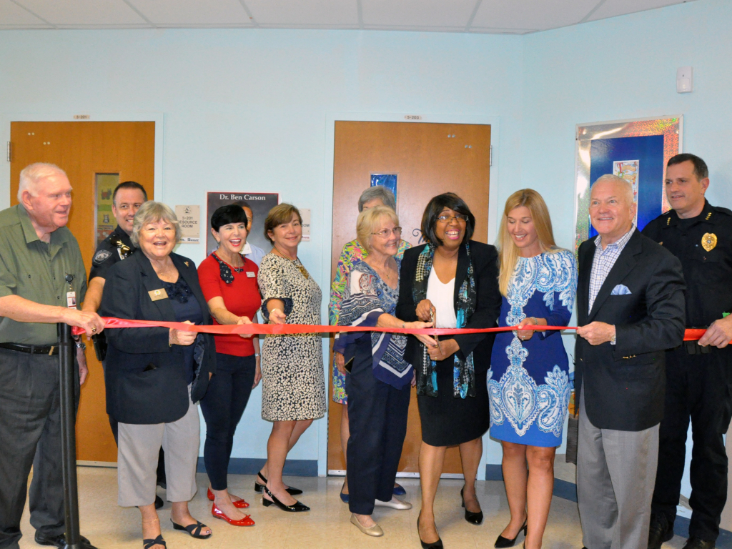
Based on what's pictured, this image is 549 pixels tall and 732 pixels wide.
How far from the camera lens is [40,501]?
314 cm

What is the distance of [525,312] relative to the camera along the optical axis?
292 centimetres

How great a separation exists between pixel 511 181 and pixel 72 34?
3.69 meters

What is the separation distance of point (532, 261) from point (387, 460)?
145 centimetres

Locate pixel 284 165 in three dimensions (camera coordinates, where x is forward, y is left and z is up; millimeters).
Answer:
(4426, 650, 865)

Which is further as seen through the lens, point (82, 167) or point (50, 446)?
point (82, 167)

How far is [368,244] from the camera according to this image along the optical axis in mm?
3229

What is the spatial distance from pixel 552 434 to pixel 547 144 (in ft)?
7.72

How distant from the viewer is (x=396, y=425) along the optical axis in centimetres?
327

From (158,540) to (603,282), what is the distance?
2.74 meters

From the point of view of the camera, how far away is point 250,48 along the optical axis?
440 cm

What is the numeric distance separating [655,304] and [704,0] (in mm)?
2412

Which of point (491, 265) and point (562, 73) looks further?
point (562, 73)

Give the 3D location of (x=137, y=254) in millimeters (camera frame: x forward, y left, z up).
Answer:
(2986, 1223, 109)

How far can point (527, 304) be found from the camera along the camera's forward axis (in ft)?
9.54

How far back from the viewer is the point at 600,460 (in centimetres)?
270

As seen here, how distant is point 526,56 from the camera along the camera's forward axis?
171 inches

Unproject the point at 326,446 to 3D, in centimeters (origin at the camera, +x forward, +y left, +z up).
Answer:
(445, 32, -137)

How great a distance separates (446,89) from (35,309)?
326 cm

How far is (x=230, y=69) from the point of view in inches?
174

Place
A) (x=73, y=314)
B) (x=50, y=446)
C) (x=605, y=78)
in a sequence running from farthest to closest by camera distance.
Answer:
1. (x=605, y=78)
2. (x=50, y=446)
3. (x=73, y=314)

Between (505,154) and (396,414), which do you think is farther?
(505,154)

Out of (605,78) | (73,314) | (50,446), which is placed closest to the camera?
(73,314)
